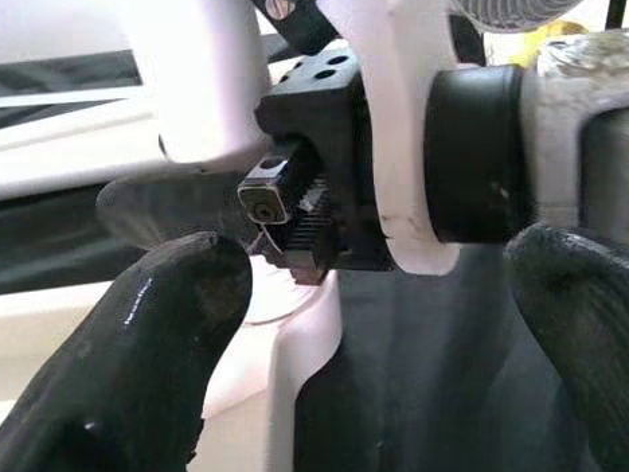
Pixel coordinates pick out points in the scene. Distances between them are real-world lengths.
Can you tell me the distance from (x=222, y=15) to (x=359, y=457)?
0.162m

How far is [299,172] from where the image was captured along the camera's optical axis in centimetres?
12.7

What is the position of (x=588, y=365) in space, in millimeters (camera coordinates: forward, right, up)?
(73, 37, -18)

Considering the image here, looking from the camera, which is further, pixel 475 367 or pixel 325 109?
pixel 475 367

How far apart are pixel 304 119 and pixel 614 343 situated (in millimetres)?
79

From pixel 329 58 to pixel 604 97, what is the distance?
63 millimetres

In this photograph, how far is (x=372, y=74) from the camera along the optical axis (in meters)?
0.114

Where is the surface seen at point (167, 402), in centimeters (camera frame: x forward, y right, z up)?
(7.0, -1.8, -2.1)

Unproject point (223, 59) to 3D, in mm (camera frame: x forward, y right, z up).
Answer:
(143, -24, 46)

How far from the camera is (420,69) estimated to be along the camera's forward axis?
0.388ft

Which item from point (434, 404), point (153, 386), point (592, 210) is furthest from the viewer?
point (434, 404)

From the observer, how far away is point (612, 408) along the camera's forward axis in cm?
6.8

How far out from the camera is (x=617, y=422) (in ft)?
0.221

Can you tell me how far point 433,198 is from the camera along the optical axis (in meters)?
0.120

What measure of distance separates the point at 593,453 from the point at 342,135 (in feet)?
0.251

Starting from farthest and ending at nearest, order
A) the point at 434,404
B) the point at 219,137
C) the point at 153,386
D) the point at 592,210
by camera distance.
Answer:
the point at 434,404 → the point at 219,137 → the point at 592,210 → the point at 153,386

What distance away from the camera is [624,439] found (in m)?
0.066

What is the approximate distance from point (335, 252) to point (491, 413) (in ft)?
0.382

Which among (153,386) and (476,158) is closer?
(153,386)

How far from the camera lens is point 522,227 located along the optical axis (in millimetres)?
117

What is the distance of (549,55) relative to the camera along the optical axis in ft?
0.355

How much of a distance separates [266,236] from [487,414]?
130 mm
